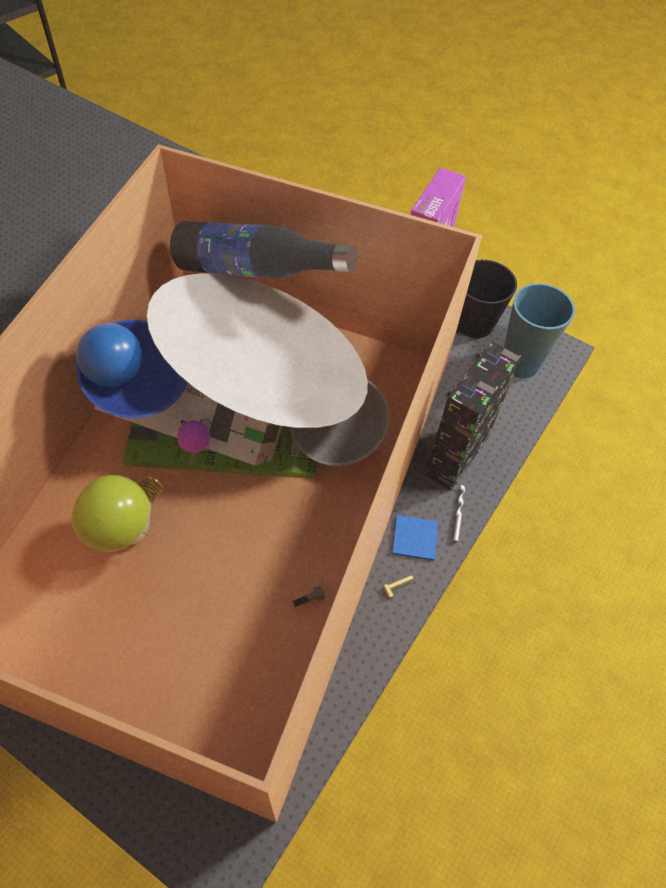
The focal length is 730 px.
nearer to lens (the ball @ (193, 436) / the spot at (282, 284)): The ball @ (193, 436).
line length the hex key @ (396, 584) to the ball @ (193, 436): 27.7cm.
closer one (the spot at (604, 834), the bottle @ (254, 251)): The bottle @ (254, 251).
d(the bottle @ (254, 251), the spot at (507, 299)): 33.8cm.
